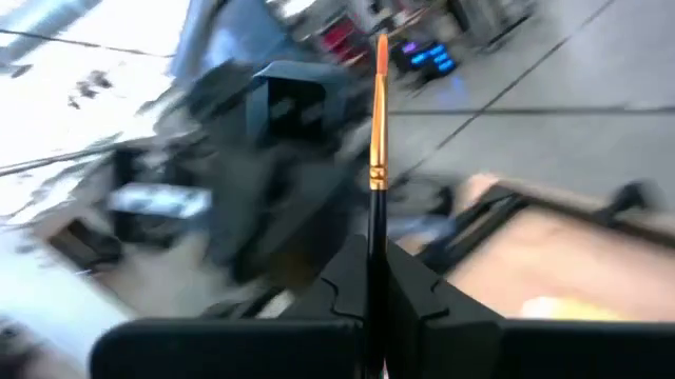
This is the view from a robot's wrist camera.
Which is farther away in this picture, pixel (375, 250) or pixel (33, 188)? Pixel (33, 188).
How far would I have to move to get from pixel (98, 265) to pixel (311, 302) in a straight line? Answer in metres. Roughly 5.14 meters.
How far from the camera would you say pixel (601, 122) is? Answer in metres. Roughly 1.98 meters.
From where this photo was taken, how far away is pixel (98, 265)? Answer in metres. Roughly 4.18 meters.
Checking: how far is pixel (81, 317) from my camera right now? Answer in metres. Roughly 3.57 meters.
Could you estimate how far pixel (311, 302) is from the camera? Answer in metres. Roughly 0.06 meters.
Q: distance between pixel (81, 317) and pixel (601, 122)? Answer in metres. Roughly 4.84 meters.
